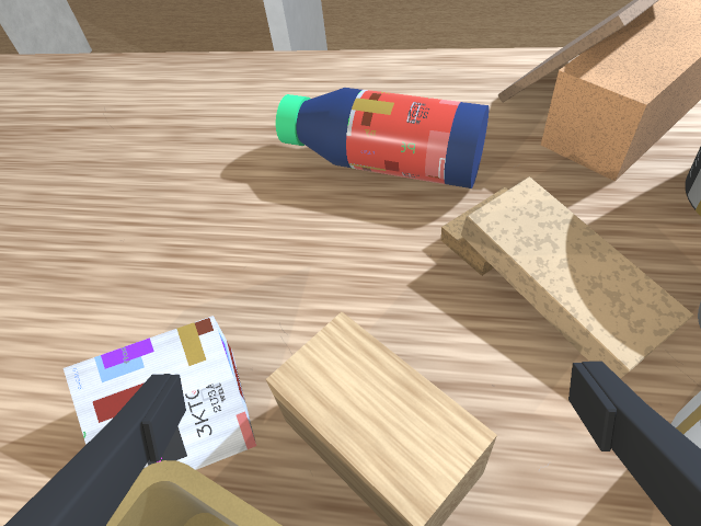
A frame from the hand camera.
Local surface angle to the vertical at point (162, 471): 90 degrees
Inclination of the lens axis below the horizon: 51 degrees
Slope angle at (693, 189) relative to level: 86 degrees
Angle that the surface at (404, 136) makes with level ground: 50 degrees
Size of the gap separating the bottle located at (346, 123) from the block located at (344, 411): 4.5 in
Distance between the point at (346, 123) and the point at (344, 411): 6.7 in
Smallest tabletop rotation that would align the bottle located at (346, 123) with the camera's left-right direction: 20 degrees
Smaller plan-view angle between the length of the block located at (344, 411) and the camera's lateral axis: 45 degrees
